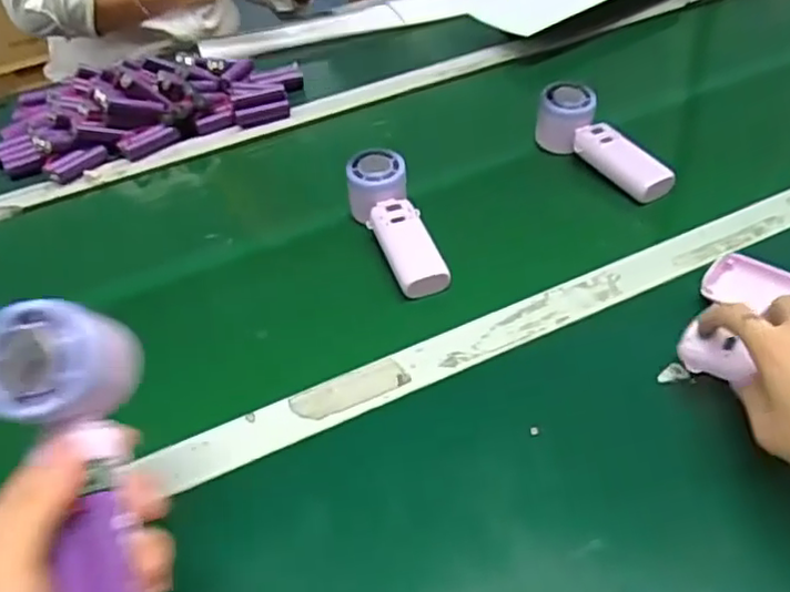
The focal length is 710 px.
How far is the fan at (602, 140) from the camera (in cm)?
70.6
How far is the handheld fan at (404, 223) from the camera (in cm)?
65.3
